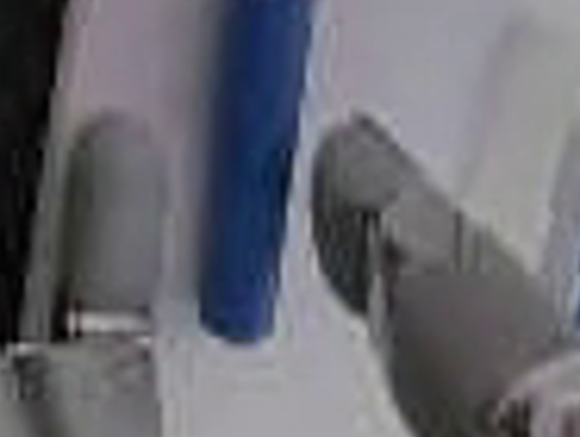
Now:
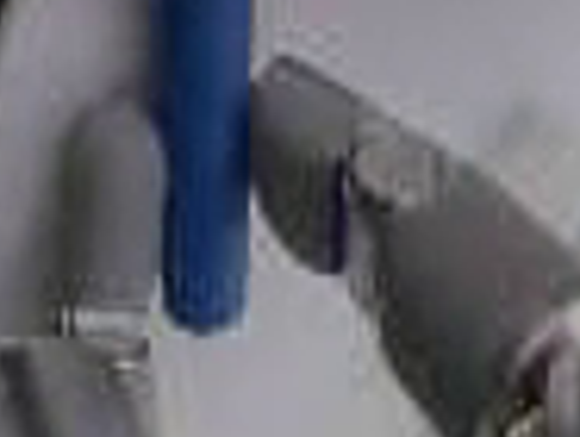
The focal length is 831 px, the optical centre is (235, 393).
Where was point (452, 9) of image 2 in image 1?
out of view
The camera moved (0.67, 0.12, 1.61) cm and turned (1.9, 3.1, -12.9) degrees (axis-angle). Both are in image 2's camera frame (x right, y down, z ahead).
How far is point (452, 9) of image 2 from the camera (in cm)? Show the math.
Same point in image 1: out of view, so can't triangulate
Depth by eye ≈ 14.3 cm
